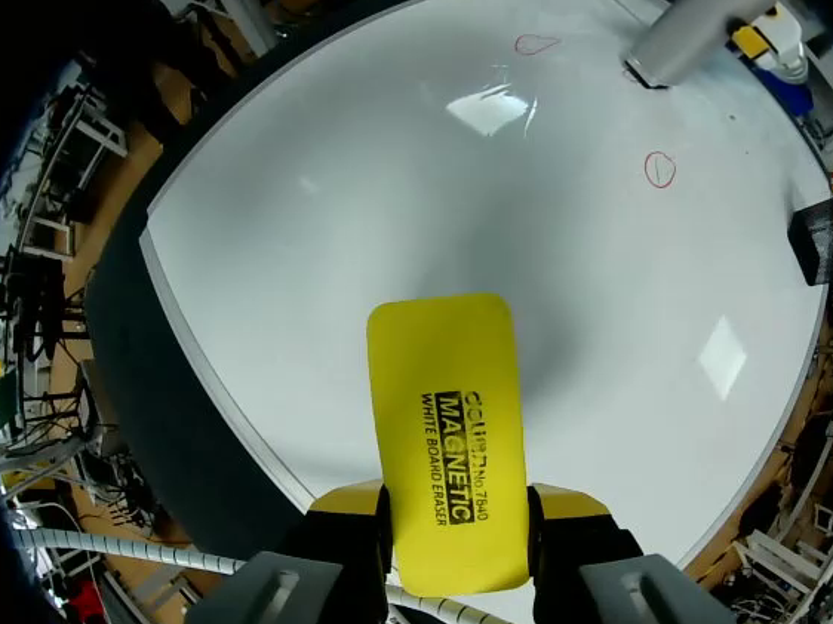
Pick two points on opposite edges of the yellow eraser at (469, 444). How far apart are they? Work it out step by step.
Physical size ~ 4.7 cm
Opposite edges: (380, 453), (522, 439)
Apparent size = sqrt((522 - 380)**2 + (453 - 439)**2) = 143 px
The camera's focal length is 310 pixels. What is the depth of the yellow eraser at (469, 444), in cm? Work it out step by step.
Depth = focal length * physical size / apparent size = 310 * 4.7 / 143 = 10.2 cm
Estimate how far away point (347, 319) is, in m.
0.168
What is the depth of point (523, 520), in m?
0.094
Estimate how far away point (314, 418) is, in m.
0.168
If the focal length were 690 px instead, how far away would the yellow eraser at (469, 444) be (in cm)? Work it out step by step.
Depth = focal length * physical size / apparent size = 690 * 4.7 / 143 = 22.7 cm
